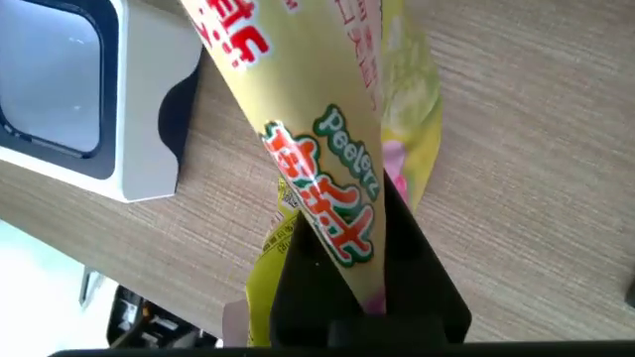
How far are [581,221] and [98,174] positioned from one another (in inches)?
10.26

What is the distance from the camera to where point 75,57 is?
152 mm

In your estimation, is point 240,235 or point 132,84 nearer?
point 132,84

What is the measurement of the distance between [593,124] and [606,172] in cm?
2.7

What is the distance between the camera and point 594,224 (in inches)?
6.91

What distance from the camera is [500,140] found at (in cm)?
17.8

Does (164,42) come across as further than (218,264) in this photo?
No

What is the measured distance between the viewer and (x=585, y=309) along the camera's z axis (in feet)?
0.599

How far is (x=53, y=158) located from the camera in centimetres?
16.7

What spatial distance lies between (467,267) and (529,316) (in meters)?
0.046

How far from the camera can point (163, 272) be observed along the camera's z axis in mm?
234

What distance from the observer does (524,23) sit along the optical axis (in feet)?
0.551

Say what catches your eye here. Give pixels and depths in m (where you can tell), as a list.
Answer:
- scanner (70, 89): 0.158 m
- snack bag (327, 170)

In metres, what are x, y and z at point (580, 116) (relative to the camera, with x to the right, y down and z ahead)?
(0.141, -0.032, 0.169)

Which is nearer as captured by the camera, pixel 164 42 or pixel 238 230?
pixel 164 42

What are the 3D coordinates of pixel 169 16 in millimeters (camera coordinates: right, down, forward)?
(-77, -84, 168)

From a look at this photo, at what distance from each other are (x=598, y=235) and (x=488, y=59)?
0.377 feet

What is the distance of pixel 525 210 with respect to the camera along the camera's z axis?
0.181m
